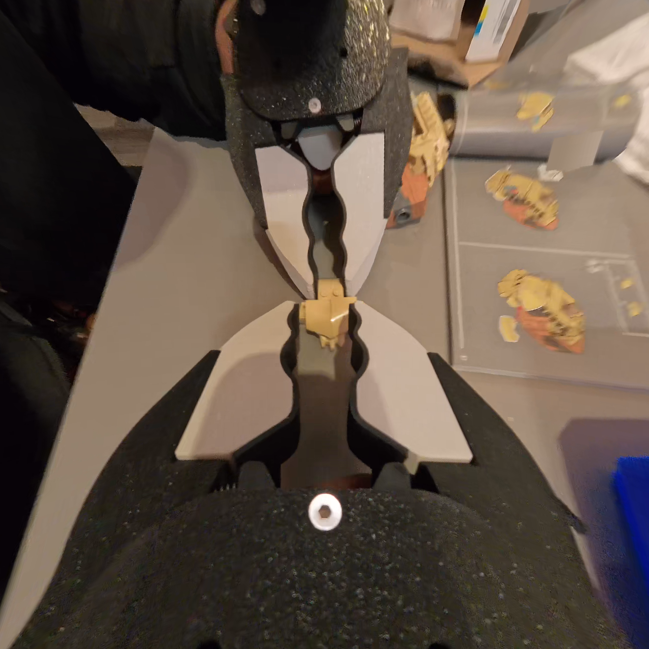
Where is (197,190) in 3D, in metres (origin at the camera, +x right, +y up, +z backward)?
(-0.110, 0.116, -0.236)

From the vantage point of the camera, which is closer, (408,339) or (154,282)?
(408,339)

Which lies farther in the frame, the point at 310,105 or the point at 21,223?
the point at 21,223

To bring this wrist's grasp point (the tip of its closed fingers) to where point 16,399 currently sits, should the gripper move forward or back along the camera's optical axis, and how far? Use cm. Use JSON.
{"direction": "forward", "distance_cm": 2.7}

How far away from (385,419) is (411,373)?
0.021 meters

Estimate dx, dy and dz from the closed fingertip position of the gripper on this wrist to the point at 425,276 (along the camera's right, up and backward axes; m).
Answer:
(0.072, 0.025, -0.050)

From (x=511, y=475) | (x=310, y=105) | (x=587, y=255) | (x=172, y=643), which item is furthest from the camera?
(x=587, y=255)

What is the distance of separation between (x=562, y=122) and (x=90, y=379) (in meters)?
0.375

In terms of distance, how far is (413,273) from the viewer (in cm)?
19.5

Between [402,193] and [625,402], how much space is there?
18.4 centimetres

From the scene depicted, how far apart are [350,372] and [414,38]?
0.391 meters

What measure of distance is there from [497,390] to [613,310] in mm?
97

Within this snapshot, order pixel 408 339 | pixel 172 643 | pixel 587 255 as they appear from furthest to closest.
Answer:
pixel 587 255
pixel 408 339
pixel 172 643

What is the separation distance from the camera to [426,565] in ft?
0.143

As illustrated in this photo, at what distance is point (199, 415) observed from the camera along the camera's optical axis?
0.071 m

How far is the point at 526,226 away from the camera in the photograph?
20.3 centimetres

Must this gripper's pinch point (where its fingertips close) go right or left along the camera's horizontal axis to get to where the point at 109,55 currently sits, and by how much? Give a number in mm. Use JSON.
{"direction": "left", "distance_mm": 170}

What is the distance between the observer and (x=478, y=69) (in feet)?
0.922

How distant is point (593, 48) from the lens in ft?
0.914

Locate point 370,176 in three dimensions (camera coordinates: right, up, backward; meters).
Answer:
(0.025, 0.078, -0.144)

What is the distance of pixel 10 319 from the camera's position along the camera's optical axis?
0.167 m

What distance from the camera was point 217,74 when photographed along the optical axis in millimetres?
198

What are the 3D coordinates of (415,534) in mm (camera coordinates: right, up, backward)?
(16, -36, -47)

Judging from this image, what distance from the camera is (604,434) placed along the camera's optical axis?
0.151 meters

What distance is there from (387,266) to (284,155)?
99 mm

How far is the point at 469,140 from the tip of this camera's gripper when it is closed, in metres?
0.188
